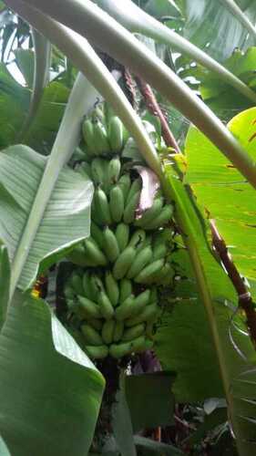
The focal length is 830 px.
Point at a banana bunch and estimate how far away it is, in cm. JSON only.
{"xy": [117, 251], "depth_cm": 236.0}
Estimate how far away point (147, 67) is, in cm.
196.2
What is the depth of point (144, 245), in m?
2.417
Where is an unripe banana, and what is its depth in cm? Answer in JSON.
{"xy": [117, 203], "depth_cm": 240.3}
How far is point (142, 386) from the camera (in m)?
2.749
